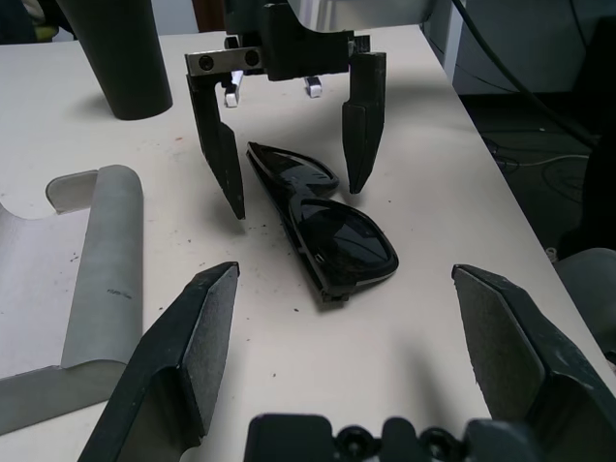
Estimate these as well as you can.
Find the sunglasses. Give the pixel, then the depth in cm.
x=323, y=227, 18.9 centimeters
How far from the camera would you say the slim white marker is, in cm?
I'd need a view that shows the slim white marker, and this one doesn't.
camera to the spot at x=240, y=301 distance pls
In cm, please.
Roughly 17.9 centimeters.
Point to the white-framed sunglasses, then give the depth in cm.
No white-framed sunglasses in view, so I can't say.
